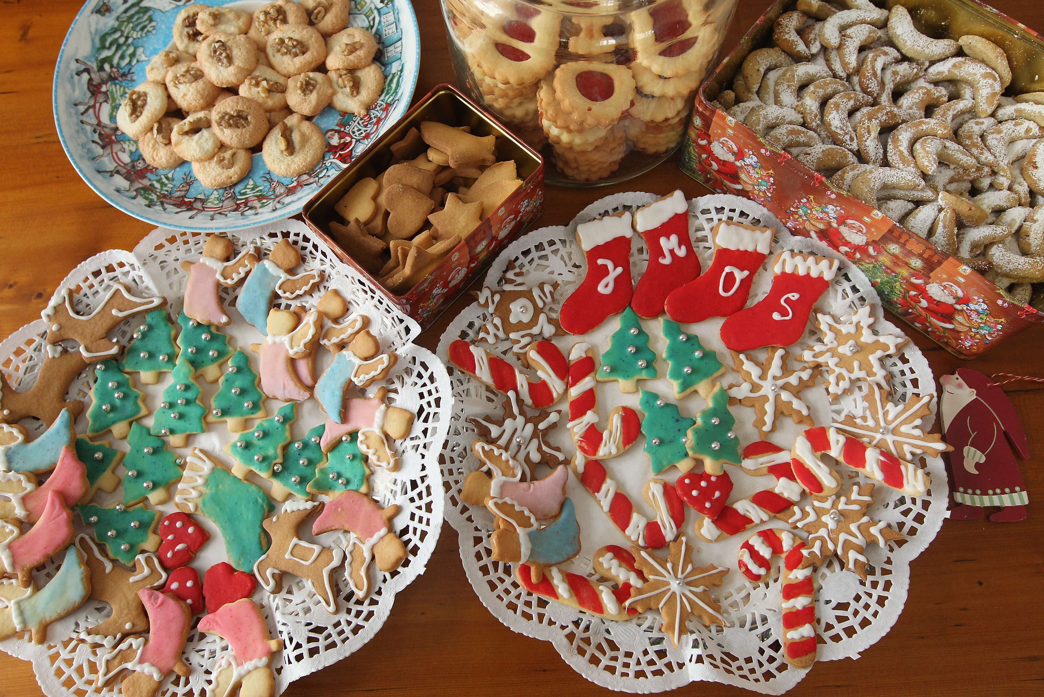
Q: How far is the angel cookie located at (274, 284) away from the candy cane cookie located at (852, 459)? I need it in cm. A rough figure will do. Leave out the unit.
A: 38
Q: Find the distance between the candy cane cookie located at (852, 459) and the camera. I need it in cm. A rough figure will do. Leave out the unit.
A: 55
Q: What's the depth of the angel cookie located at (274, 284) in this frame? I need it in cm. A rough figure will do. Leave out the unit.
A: 59
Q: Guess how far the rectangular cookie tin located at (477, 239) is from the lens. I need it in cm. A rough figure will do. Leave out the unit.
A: 57
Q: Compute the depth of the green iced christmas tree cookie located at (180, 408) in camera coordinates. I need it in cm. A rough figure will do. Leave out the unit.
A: 57
